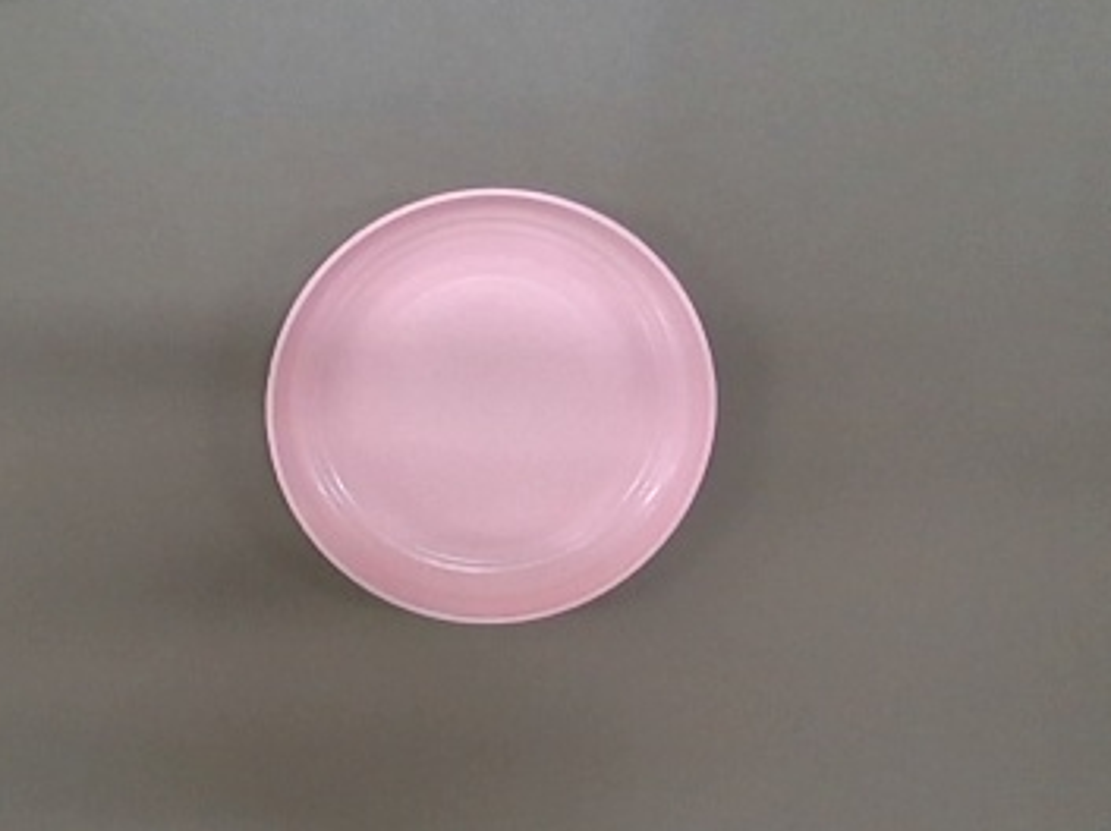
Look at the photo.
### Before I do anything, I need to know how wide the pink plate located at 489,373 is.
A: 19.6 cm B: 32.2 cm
A

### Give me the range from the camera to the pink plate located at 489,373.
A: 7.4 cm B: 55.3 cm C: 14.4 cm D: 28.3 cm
B

